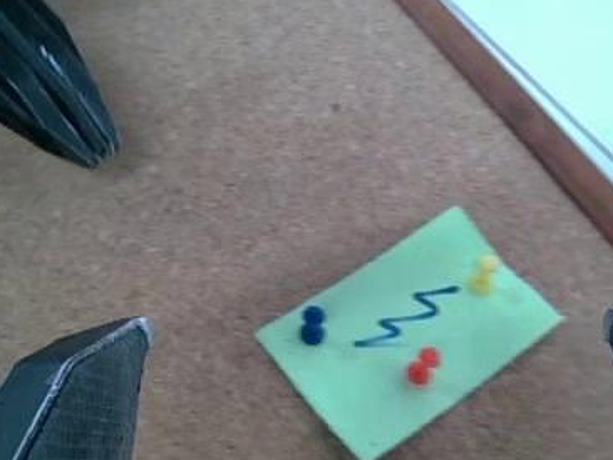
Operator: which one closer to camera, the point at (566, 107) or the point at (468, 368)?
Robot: the point at (468, 368)
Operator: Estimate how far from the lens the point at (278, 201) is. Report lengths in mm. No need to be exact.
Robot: 231mm
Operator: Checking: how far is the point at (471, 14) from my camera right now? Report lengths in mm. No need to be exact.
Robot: 303mm
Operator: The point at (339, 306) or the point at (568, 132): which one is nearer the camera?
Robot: the point at (339, 306)
